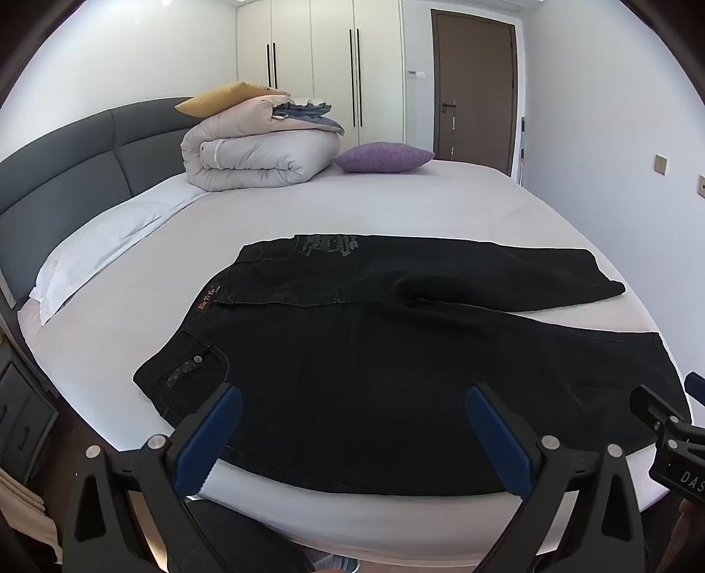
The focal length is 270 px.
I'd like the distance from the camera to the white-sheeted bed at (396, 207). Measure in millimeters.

716 millimeters.

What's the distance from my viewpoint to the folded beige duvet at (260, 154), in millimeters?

928 millimeters.

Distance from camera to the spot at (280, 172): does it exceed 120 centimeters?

Nope.

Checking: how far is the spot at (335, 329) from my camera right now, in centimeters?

31.2 centimeters.

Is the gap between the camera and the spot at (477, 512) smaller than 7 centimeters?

Nope.

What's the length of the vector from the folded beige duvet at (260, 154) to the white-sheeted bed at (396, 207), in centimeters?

63.1 centimeters.

